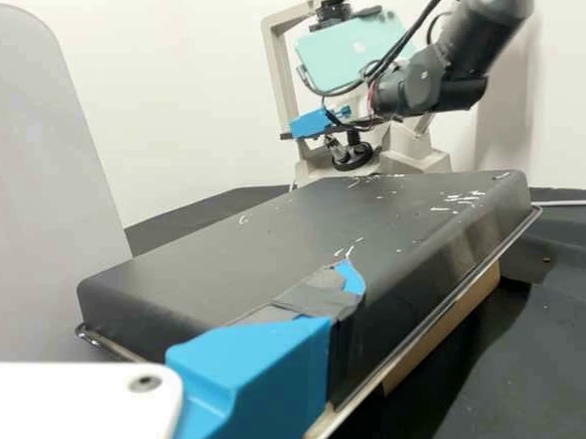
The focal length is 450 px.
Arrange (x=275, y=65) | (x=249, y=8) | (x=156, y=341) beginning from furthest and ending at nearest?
(x=249, y=8)
(x=275, y=65)
(x=156, y=341)

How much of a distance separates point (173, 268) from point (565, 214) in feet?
1.67

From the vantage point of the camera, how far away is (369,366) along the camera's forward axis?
0.25 meters

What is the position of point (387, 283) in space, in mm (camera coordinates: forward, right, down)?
(277, 58, 39)

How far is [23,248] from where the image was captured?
1.205 ft

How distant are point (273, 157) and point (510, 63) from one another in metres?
0.62

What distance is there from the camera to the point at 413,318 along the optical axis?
289mm

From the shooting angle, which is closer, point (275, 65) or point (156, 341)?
point (156, 341)

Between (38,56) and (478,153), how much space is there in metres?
0.67

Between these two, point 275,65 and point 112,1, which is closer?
point 275,65

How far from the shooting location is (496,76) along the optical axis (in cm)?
73.8

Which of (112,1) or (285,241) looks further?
(112,1)

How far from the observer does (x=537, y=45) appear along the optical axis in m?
0.69

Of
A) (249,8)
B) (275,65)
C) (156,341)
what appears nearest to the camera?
(156,341)

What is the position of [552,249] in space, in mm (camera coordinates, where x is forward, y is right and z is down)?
(513, 287, 33)

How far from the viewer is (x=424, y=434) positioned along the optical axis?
301mm

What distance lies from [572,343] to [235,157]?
1.04 meters

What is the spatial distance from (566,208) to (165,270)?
0.54 meters

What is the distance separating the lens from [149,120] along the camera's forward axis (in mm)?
1192

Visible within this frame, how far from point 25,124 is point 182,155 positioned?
2.958 feet

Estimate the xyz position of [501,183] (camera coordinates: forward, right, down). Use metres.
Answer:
(0.423, 0.191, -0.033)

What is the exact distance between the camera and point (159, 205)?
121.9 centimetres

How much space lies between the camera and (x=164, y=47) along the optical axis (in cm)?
121.9
